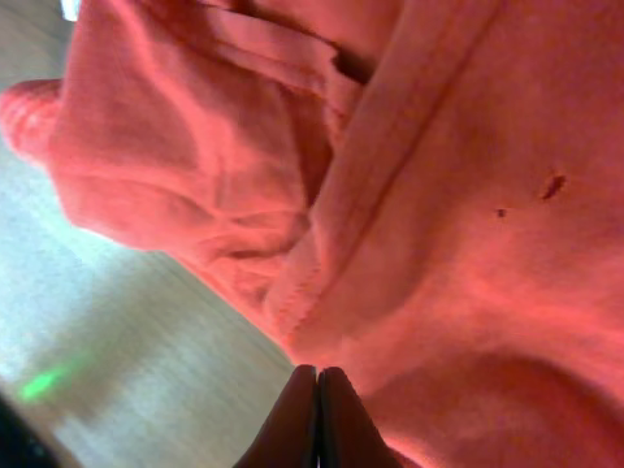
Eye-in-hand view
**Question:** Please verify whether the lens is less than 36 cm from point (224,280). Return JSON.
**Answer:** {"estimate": true}

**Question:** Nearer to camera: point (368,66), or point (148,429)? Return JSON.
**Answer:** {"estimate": "point (368,66)"}

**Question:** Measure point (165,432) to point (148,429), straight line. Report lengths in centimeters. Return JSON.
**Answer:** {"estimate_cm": 1.5}

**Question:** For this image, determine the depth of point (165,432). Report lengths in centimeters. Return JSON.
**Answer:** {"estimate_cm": 23.9}

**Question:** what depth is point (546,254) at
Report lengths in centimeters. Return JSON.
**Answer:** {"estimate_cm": 9.2}

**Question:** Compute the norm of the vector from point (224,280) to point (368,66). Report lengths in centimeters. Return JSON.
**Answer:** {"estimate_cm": 8.7}

